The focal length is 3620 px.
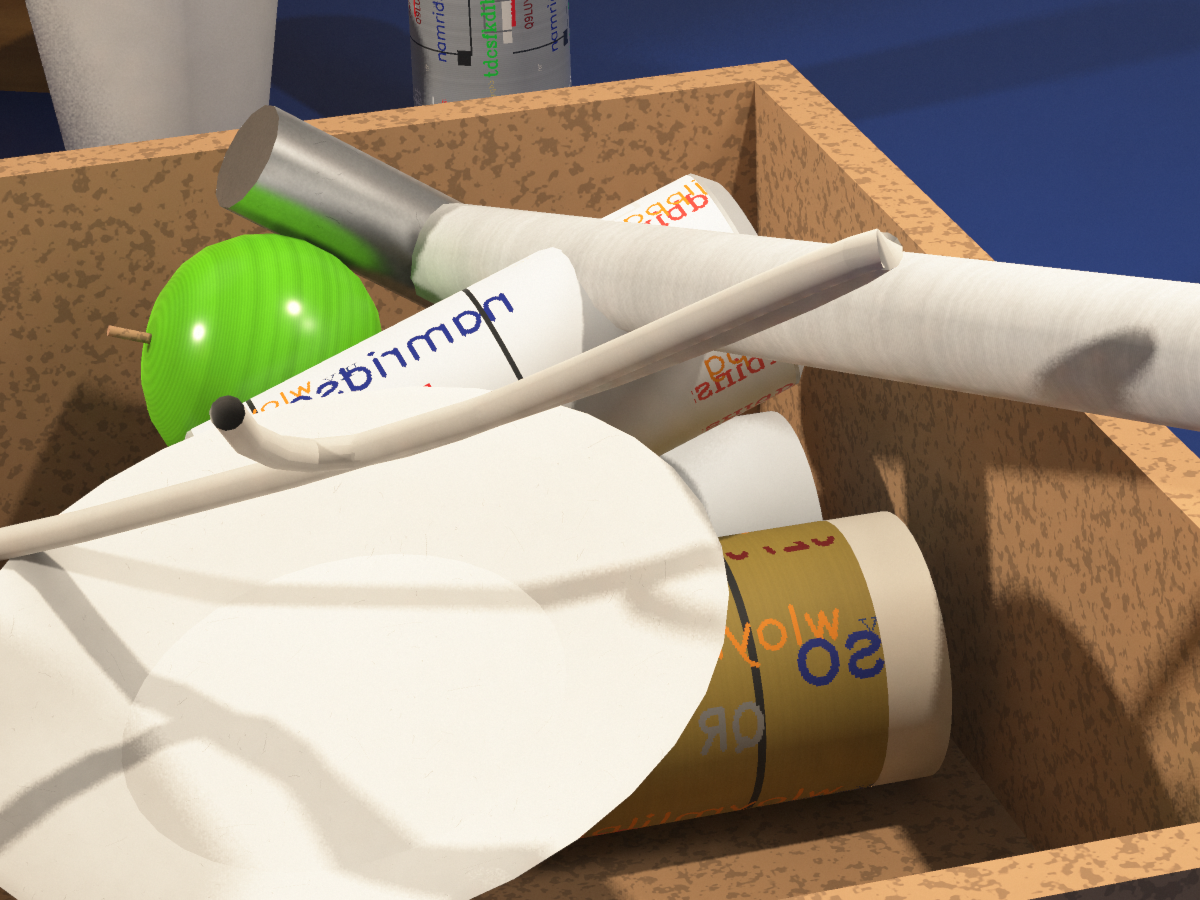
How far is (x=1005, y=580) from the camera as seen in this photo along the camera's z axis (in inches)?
31.73

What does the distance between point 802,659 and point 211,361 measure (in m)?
0.15

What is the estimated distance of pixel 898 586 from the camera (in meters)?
0.81

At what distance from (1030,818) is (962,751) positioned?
0.140 ft

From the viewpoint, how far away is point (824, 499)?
0.93 metres

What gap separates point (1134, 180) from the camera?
119.3 centimetres

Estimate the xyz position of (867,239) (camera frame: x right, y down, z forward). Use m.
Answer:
(0.044, -0.035, 0.601)

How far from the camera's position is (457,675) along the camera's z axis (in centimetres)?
73.1

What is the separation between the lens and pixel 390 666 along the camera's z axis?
0.74 metres

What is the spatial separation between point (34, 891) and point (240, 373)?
0.583 feet

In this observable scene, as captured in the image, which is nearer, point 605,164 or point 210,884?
point 210,884

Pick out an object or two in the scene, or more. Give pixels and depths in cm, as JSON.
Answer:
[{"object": "hammer", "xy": [671, 268], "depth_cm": 75.3}]

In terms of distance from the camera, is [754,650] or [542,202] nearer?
[754,650]

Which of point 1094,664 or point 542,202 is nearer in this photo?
point 1094,664

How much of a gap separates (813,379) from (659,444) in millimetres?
133

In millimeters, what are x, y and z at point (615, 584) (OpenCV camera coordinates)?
(3, 27, 733)

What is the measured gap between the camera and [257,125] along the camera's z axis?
2.805 ft

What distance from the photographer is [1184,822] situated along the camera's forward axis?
2.377 feet
